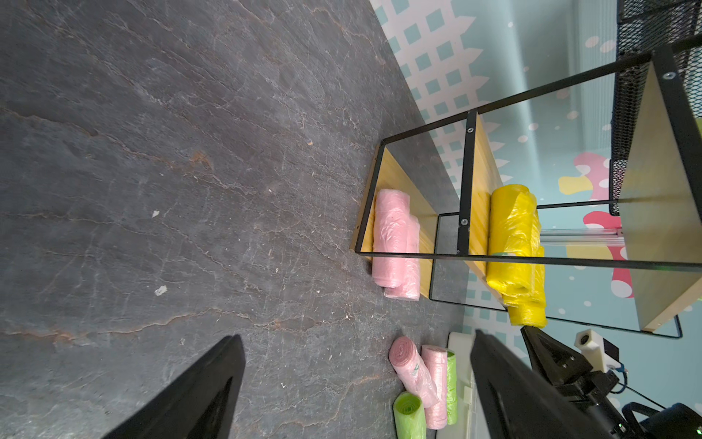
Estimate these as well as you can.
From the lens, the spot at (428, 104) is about 63.4 cm away.
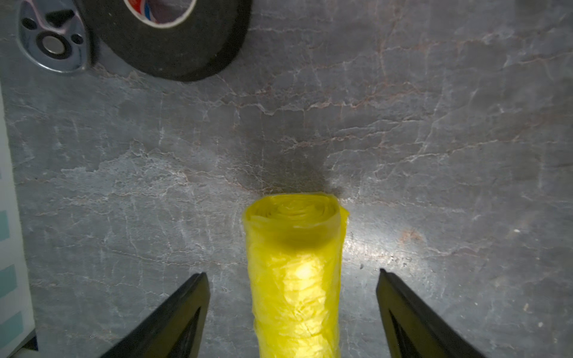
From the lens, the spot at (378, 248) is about 15.1 cm away.
